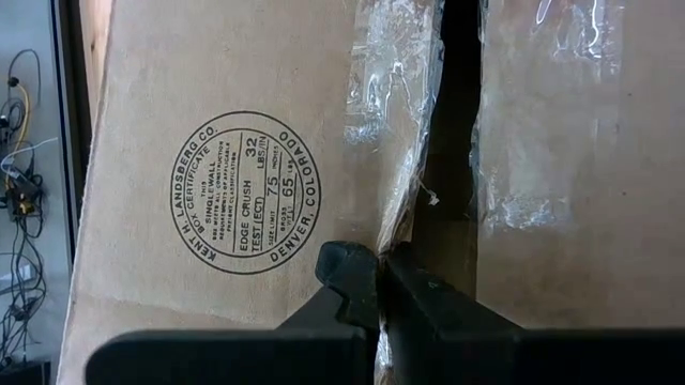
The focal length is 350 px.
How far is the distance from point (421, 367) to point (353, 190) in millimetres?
63

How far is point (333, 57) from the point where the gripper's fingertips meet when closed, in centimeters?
7.0

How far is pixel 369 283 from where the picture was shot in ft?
0.249

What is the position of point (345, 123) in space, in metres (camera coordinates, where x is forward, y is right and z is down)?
(0.120, 0.000, -0.025)

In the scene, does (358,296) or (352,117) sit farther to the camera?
(352,117)

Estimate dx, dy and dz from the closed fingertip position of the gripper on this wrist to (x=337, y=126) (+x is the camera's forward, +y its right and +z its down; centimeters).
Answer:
(1.1, -1.3, -4.3)

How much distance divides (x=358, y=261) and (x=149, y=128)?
3.78 inches

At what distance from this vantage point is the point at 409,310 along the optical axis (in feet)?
0.235

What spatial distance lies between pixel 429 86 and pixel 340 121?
0.031 metres

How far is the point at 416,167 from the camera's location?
0.112 meters

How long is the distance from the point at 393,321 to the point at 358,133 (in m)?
0.062

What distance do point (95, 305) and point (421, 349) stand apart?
0.427 ft

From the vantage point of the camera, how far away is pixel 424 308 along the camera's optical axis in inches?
2.56

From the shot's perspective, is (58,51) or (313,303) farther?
(58,51)

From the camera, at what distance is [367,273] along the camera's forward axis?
81 mm

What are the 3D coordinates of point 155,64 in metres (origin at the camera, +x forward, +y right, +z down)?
(0.127, -0.070, -0.048)

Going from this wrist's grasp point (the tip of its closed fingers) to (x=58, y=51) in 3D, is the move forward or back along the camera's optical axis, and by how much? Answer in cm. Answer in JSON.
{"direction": "forward", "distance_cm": 22.4}

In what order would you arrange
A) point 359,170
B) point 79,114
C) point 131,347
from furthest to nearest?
1. point 79,114
2. point 359,170
3. point 131,347

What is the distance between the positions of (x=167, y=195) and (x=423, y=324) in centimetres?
10.7

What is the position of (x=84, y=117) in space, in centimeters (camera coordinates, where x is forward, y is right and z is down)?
(31.9, -24.3, -7.3)

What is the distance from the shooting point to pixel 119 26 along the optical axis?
13.0 cm

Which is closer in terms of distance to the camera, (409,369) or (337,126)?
(409,369)

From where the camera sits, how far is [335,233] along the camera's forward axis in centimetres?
11.7

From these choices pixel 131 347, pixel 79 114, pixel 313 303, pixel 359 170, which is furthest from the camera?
pixel 79 114

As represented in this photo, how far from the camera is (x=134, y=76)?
12.8 cm

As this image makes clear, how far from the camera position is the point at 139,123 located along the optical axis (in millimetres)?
128
